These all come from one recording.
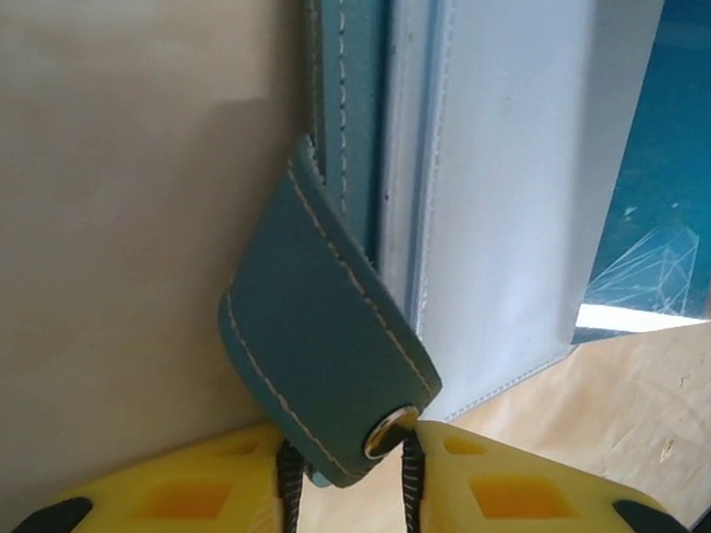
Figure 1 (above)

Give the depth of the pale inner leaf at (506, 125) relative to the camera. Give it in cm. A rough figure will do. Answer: about 9 cm
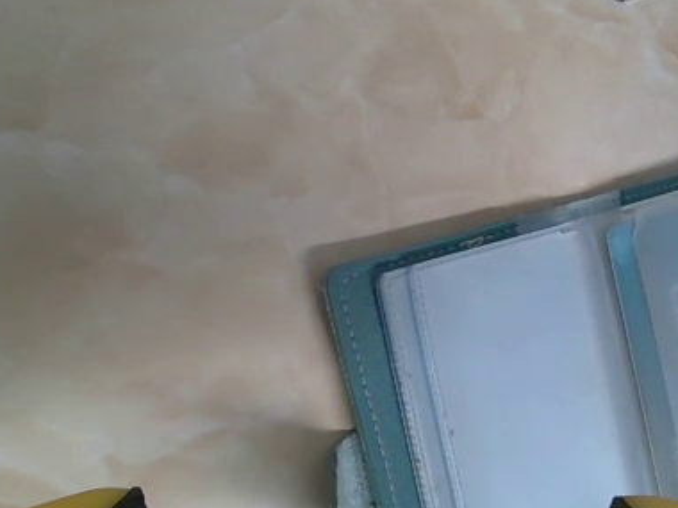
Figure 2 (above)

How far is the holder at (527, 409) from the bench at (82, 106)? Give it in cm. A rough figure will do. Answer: about 13 cm
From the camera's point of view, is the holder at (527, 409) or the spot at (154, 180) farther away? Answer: the holder at (527, 409)
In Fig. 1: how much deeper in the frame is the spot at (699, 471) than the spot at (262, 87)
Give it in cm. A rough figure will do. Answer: about 23 cm
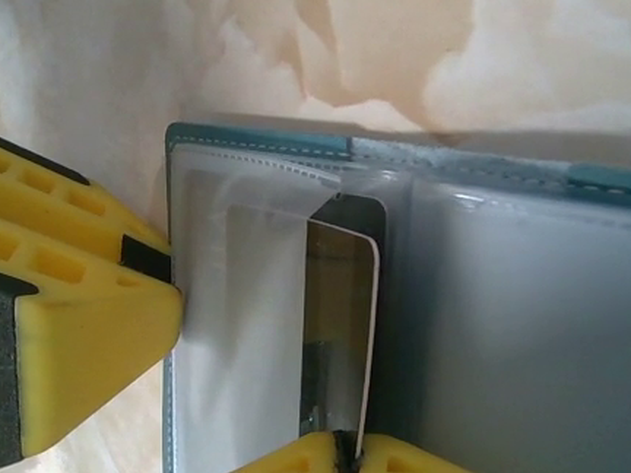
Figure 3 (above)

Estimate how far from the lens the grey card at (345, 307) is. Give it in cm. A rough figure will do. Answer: about 10 cm
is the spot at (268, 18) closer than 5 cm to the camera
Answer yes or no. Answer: no
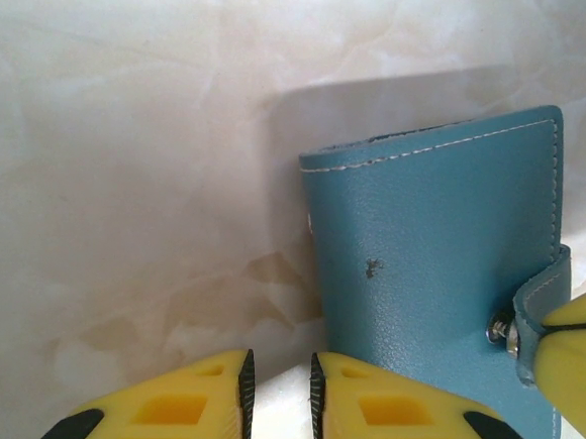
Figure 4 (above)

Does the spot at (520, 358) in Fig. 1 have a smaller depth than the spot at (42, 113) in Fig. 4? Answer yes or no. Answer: no
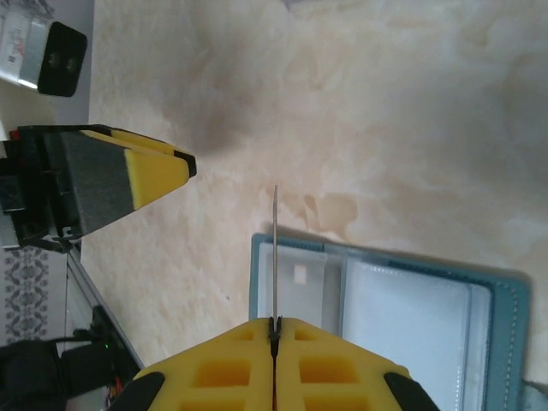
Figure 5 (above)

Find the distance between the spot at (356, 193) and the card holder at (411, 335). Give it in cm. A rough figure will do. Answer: about 8 cm
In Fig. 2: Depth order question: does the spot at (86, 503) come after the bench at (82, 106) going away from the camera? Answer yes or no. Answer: no
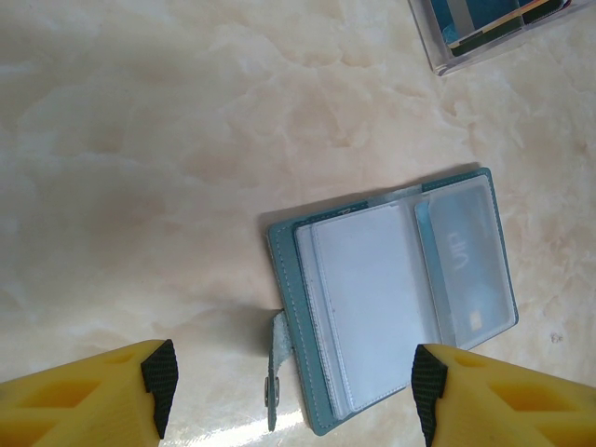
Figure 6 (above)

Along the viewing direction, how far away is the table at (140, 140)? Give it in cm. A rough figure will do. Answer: about 15 cm
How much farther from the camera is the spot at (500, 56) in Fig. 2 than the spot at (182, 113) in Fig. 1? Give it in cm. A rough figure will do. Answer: 13 cm
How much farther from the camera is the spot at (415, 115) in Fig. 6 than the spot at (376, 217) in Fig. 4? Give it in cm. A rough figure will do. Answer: 13 cm
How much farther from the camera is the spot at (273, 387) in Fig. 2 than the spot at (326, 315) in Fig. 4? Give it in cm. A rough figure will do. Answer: 8 cm
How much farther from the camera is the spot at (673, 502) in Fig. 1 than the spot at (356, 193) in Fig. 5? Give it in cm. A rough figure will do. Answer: 10 cm
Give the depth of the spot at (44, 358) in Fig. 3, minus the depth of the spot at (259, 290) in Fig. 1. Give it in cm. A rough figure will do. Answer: 4 cm
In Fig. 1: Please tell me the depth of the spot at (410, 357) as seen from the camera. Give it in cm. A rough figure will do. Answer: about 7 cm
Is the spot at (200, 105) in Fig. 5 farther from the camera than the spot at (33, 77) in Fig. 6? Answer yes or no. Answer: yes
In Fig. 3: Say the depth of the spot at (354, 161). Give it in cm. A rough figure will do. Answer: about 11 cm
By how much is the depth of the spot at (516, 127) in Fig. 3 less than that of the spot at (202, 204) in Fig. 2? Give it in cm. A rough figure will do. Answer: 7 cm
